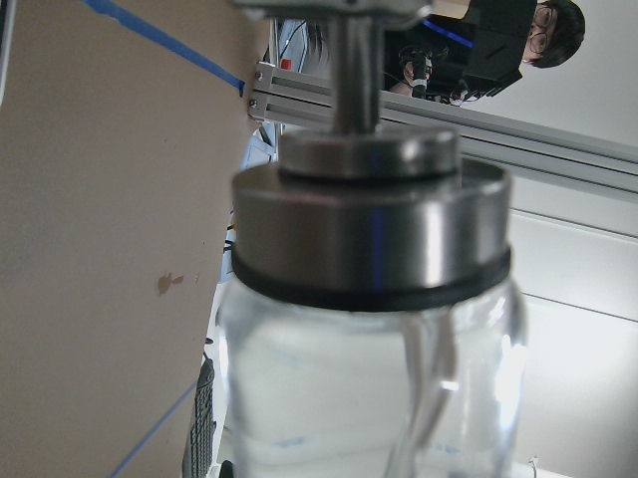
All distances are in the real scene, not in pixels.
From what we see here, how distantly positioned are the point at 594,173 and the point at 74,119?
51.8 centimetres

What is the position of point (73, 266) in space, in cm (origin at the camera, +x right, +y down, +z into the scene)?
(-16.1, 1.9, 30.0)

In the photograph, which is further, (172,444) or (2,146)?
(172,444)

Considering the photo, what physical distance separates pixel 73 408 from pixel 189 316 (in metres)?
0.21

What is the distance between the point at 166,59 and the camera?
0.35 metres

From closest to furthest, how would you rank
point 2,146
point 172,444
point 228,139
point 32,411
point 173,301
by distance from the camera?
point 2,146
point 32,411
point 173,301
point 228,139
point 172,444

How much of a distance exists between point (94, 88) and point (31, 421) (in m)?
0.21

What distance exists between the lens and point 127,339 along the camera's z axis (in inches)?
15.84

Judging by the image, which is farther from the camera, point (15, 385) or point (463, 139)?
point (463, 139)

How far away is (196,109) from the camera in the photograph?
0.43m

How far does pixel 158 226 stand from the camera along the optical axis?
408 millimetres

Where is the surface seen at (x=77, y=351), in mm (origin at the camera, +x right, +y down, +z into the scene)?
(-173, 81, 329)

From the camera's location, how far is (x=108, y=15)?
0.894ft

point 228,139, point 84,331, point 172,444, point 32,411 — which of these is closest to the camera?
point 32,411

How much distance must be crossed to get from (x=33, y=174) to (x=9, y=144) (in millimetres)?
24

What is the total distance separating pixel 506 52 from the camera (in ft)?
3.60

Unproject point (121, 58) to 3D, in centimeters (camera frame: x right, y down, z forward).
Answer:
(-12.8, -11.5, 29.6)

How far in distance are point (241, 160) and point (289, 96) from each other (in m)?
0.11

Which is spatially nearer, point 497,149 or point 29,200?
point 29,200

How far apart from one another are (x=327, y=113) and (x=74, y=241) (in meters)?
0.34

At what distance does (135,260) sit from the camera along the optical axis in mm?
382

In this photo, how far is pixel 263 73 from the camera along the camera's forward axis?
1.806 feet

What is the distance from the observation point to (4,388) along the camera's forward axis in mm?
263
